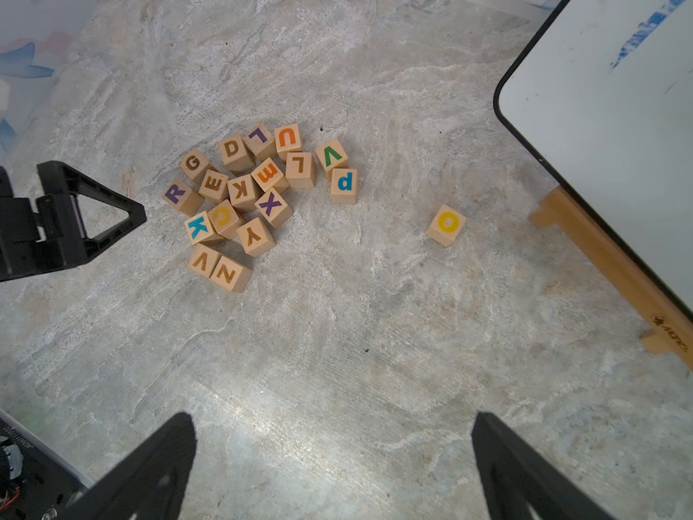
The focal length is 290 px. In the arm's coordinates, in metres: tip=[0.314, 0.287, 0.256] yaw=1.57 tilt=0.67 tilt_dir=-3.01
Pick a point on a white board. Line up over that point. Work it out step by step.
White board: at (660, 147)
Spot straight below the gripper: (362, 355)
Gap right in the image: about 0.233 m
Gap up in the image: about 0.156 m
Image right, in the arm's axes = (cos(yaw), sin(yaw)) = (cos(1.57), sin(1.57)) = (0.001, 1.000)
Image up, in the arm's axes = (-sin(yaw), cos(yaw)) = (-1.000, 0.001)
Move = gap right * image right + gap up * image up = 0.233 * (0.001, 1.000) + 0.156 * (-1.000, 0.001) = (-0.156, 0.233) m
New position = tip + move = (0.314, 0.287) + (-0.156, 0.233) = (0.158, 0.520) m
Distance to move = sqrt((-0.156)^2 + 0.233^2) = 0.280 m
Lined up before moving (within 0.02 m)? 0.280 >= 0.02, so no
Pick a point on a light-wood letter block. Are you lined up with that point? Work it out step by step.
Light-wood letter block: at (254, 234)
Spot straight below the gripper: (362, 355)
Gap right in the image: about -0.121 m
Gap up in the image: about 0.124 m
Image right, in the arm's axes = (cos(yaw), sin(yaw)) = (cos(1.57), sin(1.57)) = (0.001, 1.000)
Image up, in the arm's axes = (-sin(yaw), cos(yaw)) = (-1.000, 0.001)
Move = gap right * image right + gap up * image up = -0.121 * (0.001, 1.000) + 0.124 * (-1.000, 0.001) = (-0.124, -0.121) m
New position = tip + move = (0.314, 0.287) + (-0.124, -0.121) = (0.190, 0.166) m
Distance to move = sqrt((-0.124)^2 + (-0.121)^2) = 0.173 m
Lined up (within 0.02 m)? 0.173 >= 0.02, so no
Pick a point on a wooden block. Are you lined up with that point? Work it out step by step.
Wooden block: at (448, 222)
Spot straight below the gripper: (362, 355)
Gap right in the image: about 0.094 m
Gap up in the image: about 0.132 m
Image right, in the arm's axes = (cos(yaw), sin(yaw)) = (cos(1.57), sin(1.57)) = (0.001, 1.000)
Image up, in the arm's axes = (-sin(yaw), cos(yaw)) = (-1.000, 0.001)
Move = gap right * image right + gap up * image up = 0.094 * (0.001, 1.000) + 0.132 * (-1.000, 0.001) = (-0.132, 0.094) m
New position = tip + move = (0.314, 0.287) + (-0.132, 0.094) = (0.182, 0.381) m
Distance to move = sqrt((-0.132)^2 + 0.094^2) = 0.162 m
Lined up (within 0.02 m)? 0.162 >= 0.02, so no
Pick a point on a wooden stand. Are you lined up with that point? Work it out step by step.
Wooden stand: at (674, 336)
Spot straight below the gripper: (362, 355)
Gap right in the image: about 0.272 m
Gap up in the image: about 0.024 m
Image right, in the arm's axes = (cos(yaw), sin(yaw)) = (cos(1.57), sin(1.57)) = (0.001, 1.000)
Image up, in the arm's axes = (-sin(yaw), cos(yaw)) = (-1.000, 0.001)
Move = gap right * image right + gap up * image up = 0.272 * (0.001, 1.000) + 0.024 * (-1.000, 0.001) = (-0.024, 0.272) m
New position = tip + move = (0.314, 0.287) + (-0.024, 0.272) = (0.290, 0.559) m
Distance to move = sqrt((-0.024)^2 + 0.272^2) = 0.273 m
Lined up (within 0.02 m)? 0.273 >= 0.02, so no
